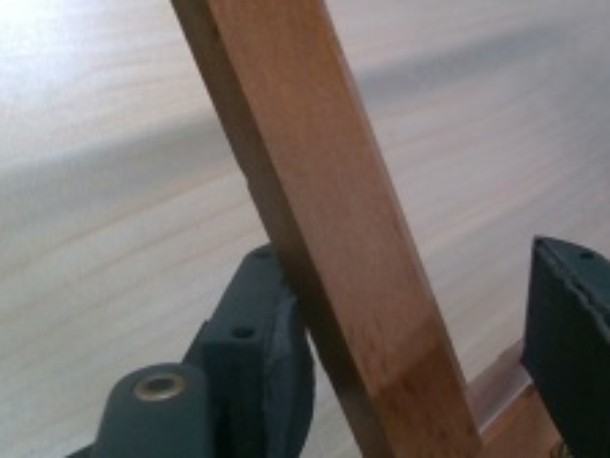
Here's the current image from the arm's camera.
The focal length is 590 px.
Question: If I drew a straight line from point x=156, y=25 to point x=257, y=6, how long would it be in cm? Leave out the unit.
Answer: 17

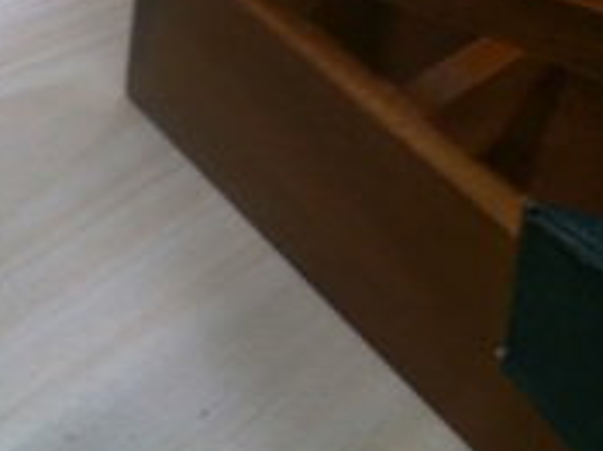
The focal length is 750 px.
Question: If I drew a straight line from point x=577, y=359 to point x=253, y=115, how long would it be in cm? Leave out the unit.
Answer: 9

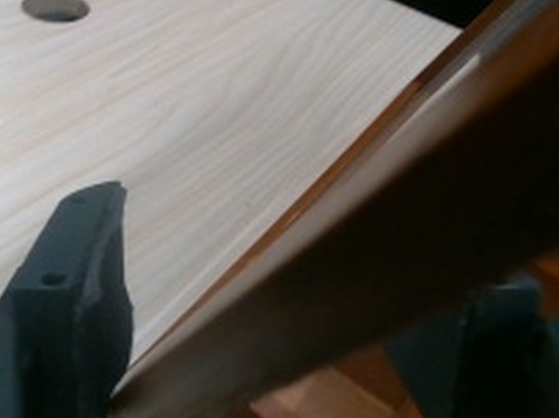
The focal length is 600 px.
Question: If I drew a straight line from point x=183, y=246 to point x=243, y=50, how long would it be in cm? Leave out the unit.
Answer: 20

